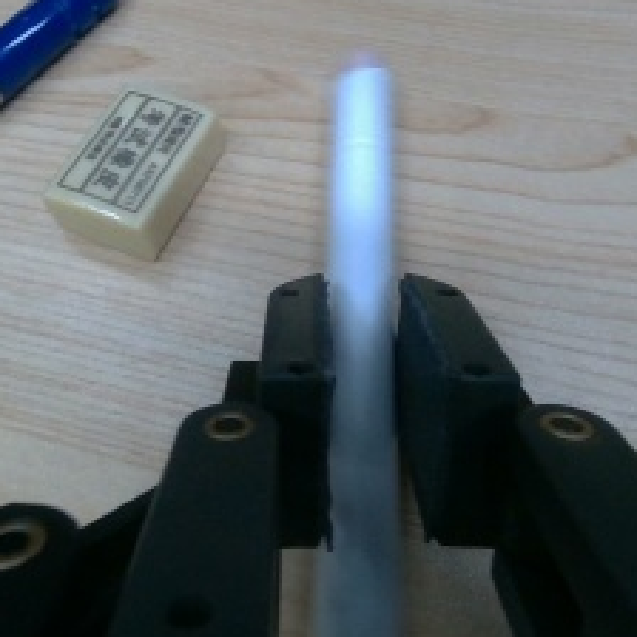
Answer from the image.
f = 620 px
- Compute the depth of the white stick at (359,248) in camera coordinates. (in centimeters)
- 10.2 cm
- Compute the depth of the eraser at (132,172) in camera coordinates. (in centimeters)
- 11.9 cm
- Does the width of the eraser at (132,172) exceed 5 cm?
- No
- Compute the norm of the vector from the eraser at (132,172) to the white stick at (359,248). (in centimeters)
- 4.8 cm
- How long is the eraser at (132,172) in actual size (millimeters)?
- 34 mm
